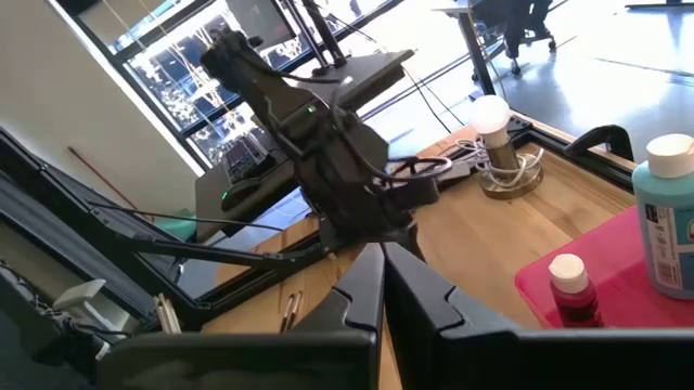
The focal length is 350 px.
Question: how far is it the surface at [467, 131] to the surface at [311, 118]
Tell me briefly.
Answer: The surface at [311, 118] lies at a distance from the surface at [467, 131] of about 0.445 m.

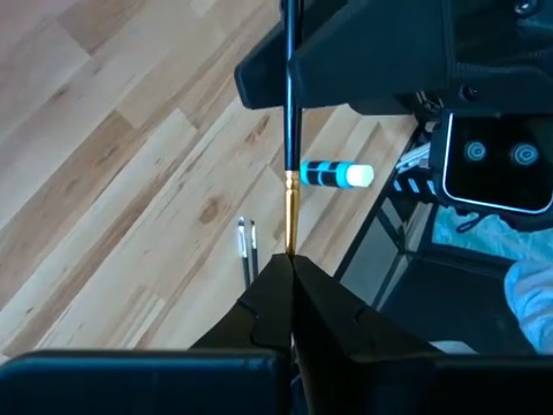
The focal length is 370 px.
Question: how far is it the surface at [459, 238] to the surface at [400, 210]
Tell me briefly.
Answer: The surface at [400, 210] lies at a distance from the surface at [459, 238] of about 0.387 m.

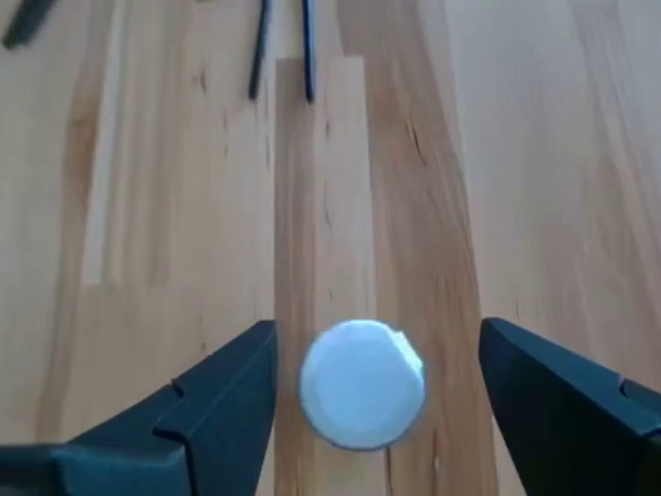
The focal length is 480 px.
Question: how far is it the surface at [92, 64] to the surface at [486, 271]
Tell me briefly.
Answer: The surface at [486, 271] lies at a distance from the surface at [92, 64] of about 0.220 m.

